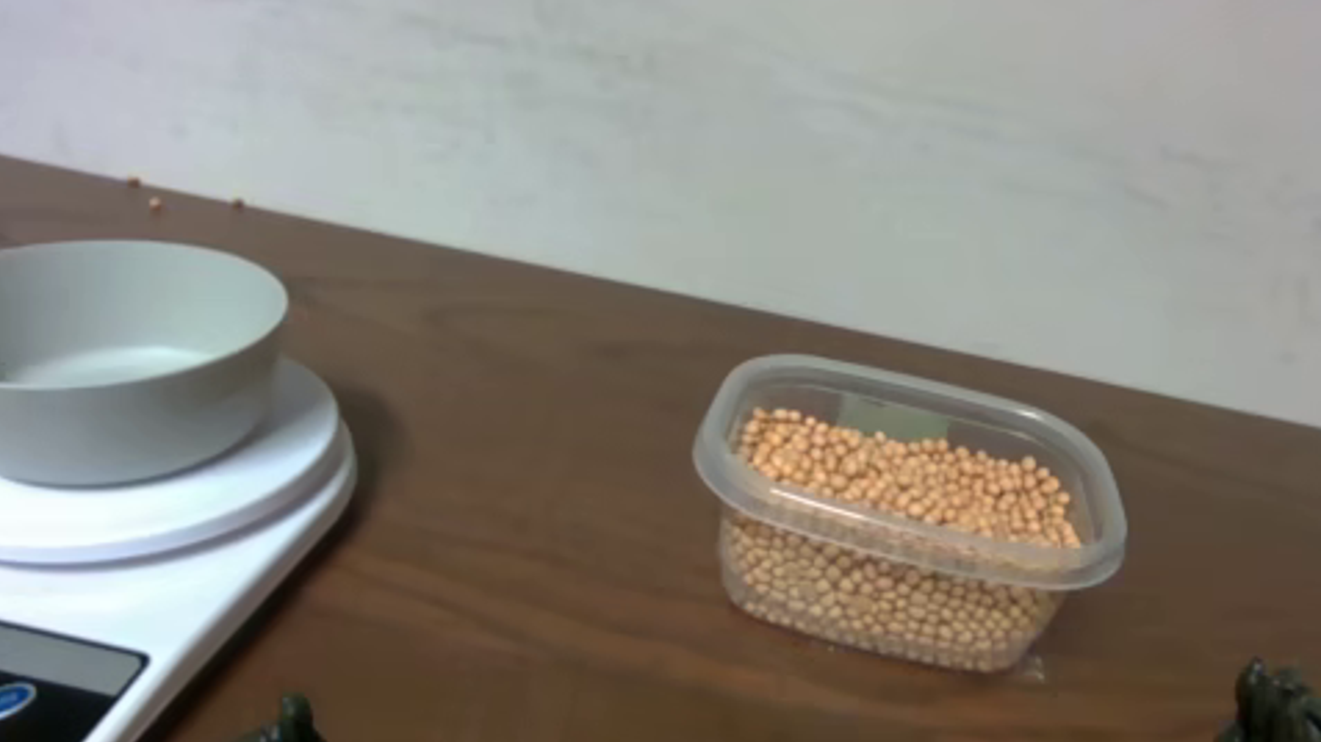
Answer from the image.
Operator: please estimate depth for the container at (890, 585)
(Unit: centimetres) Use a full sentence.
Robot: The estimated depth of the container at (890, 585) from the camera is 31.6cm.
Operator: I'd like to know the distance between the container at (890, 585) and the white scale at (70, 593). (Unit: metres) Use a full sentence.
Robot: The straight-line distance between the container at (890, 585) and the white scale at (70, 593) is 0.264m.
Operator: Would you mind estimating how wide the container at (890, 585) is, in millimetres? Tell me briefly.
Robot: The width across the container at (890, 585) works out to 144mm.
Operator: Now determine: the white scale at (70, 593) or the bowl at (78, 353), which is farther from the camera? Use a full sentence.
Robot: Depth comparison of the white scale at (70, 593) and the bowl at (78, 353): the farther is the bowl.
